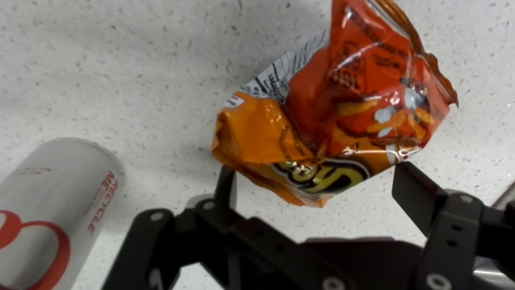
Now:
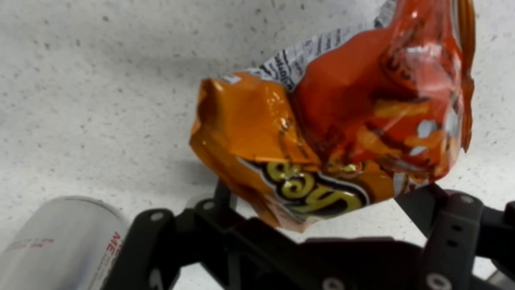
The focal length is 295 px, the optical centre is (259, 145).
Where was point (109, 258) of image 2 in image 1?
[104, 194]
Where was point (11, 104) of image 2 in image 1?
[10, 39]
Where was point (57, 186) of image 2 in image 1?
[54, 126]
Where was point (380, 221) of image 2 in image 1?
hidden
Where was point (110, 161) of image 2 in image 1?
[104, 101]
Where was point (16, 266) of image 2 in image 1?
[16, 187]
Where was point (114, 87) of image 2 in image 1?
[108, 23]
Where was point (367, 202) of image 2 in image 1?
moved
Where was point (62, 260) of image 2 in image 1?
[58, 187]
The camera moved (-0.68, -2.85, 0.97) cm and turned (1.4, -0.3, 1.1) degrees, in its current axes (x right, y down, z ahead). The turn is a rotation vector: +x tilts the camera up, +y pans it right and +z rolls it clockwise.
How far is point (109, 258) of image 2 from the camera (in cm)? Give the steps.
In image 1: (104, 194)
Lens distortion: small
Without the rotation = (104, 194) rotated by (-1.4, 0.3, -1.1) degrees = (106, 204)
Disparity in y = 204 - 258 = -54 px
Pixels from centre = 204 - 145 = 59 px
Depth = (focal length · move down - pixels from centre · move ahead) / disparity = (295 · (-2.85) - 59 · 0.97) / (-54) = (-840.75 - 57.23) / (-54) = -897.98 / (-54) = 16.6 cm
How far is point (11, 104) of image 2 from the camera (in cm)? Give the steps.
In image 1: (10, 39)
Lens distortion: small
Without the rotation = (10, 39) rotated by (-1.4, 0.3, -1.1) degrees = (13, 52)
Disparity in y = 52 - 104 = -52 px
Pixels from centre = 52 - 145 = -93 px
Depth = (focal length · move down - pixels from centre · move ahead) / disparity = (295 · (-2.85) - (-93) · 0.97) / (-52) = (-840.75 - (-90.21)) / (-52) = -750.54 / (-52) = 14.4 cm
